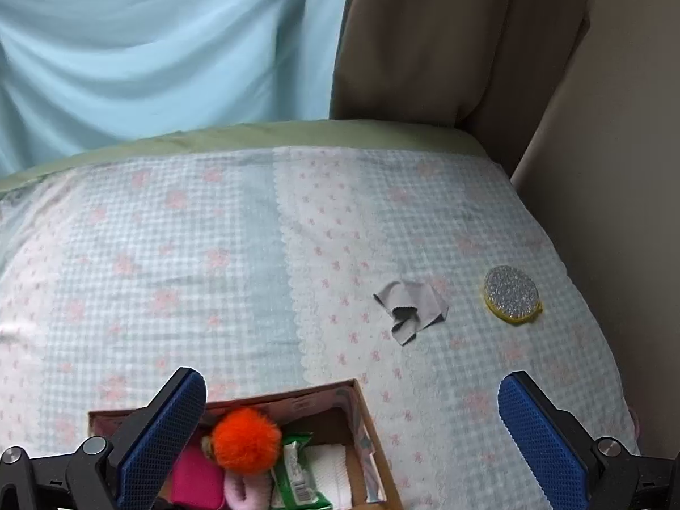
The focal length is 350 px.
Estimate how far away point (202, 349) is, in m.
0.447
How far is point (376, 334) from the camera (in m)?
0.502
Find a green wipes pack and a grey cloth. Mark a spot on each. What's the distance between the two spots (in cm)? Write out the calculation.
Green wipes pack: at (298, 497), depth ≈ 32.7 cm
Grey cloth: at (414, 306), depth ≈ 52.1 cm
Difference across the image ≈ 25.2 cm
Depth difference = 52.1 − 32.7 = 19.4 cm
Distance = √(difference across the image² + depth difference²) = √(25.2² + 19.4²) = 31.8 cm
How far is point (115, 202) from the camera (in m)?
0.558
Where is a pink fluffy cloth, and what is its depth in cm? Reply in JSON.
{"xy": [247, 492], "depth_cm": 31.4}
